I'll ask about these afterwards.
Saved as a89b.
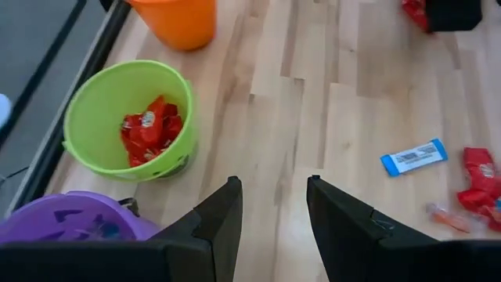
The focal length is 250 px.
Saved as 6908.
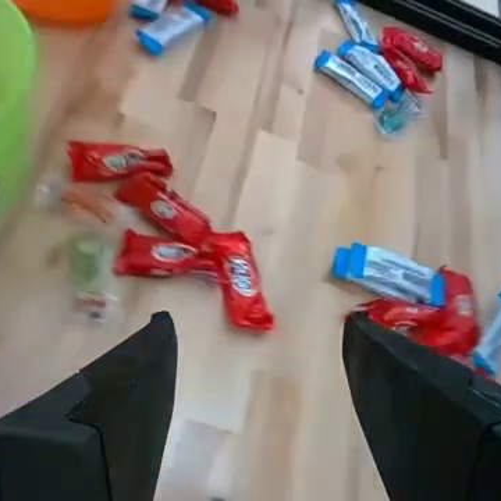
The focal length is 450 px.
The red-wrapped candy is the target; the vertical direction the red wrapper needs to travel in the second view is down.
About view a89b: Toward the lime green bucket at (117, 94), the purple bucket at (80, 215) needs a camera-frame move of 1.3 centimeters right, 14.9 centimeters up and 5.6 centimeters forward.
